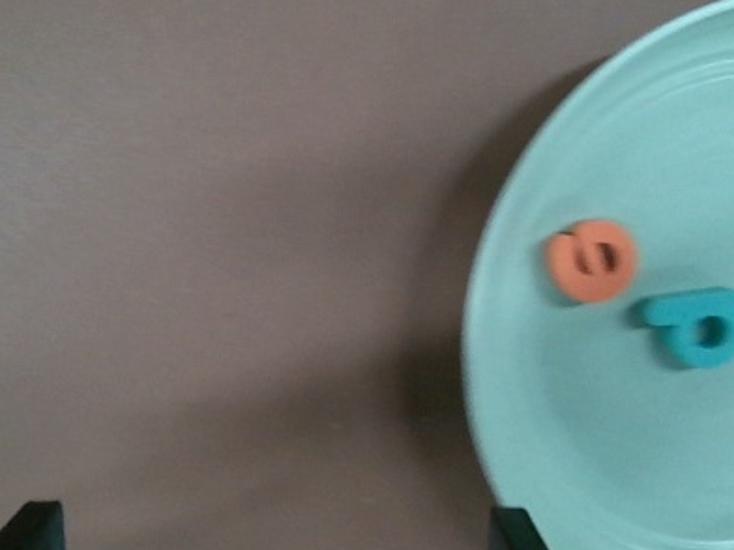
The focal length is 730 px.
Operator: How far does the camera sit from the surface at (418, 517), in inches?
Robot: approximately 9.5in
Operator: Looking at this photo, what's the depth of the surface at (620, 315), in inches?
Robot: approximately 9.2in
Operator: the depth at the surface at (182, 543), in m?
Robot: approximately 0.234m
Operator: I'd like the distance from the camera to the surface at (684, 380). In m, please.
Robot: approximately 0.239m
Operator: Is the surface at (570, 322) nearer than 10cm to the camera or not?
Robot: nope
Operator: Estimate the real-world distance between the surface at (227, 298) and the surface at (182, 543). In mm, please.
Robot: approximately 83mm
